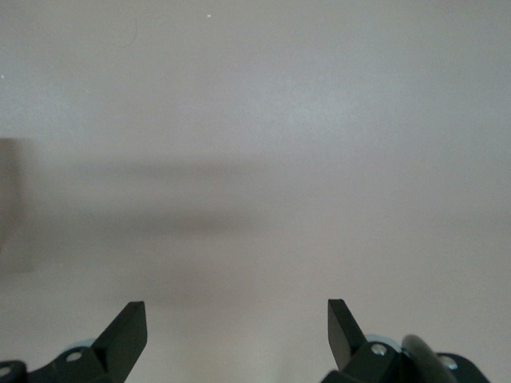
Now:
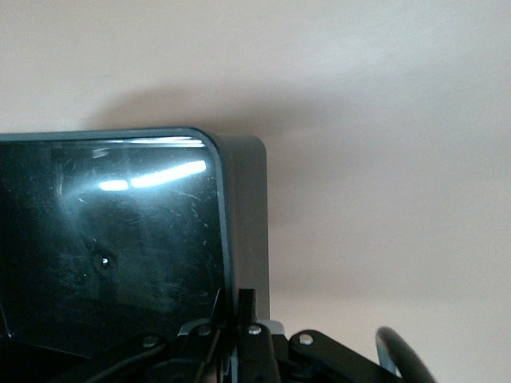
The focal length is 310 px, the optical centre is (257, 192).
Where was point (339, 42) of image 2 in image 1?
[274, 67]
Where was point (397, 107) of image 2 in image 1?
[298, 112]
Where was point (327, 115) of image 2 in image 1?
[259, 106]
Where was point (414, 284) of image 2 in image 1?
[292, 226]
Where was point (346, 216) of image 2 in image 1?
[258, 172]
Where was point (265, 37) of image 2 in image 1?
[233, 51]
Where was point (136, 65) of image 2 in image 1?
[148, 44]
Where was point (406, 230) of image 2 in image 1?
[292, 189]
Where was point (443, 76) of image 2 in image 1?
[324, 101]
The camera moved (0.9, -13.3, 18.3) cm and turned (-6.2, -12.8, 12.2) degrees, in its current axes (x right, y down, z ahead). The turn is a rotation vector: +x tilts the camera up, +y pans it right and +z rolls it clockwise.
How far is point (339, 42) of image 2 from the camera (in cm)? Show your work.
In image 1: (274, 67)
Lens distortion: small
Without the rotation = (274, 67) rotated by (6.2, 12.8, -12.2) degrees = (314, 13)
Parallax in y = 13 - 42 = -29 px
Pixels from centre = 13 - 192 = -179 px
Depth = (focal length · move down - pixels from centre · move ahead) / parallax = (310 · (-13.3) - (-179) · 18.3) / (-29) = (-4123 - (-3275.7)) / (-29) = -847.3 / (-29) = 29.2 cm
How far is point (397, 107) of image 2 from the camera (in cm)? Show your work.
In image 1: (298, 112)
Lens distortion: small
Without the rotation = (298, 112) rotated by (6.2, 12.8, -12.2) degrees = (351, 55)
Parallax in y = 55 - 107 = -52 px
Pixels from centre = 55 - 192 = -137 px
Depth = (focal length · move down - pixels from centre · move ahead) / parallax = (310 · (-13.3) - (-137) · 18.3) / (-52) = (-4123 - (-2507.1)) / (-52) = -1615.9 / (-52) = 31.1 cm
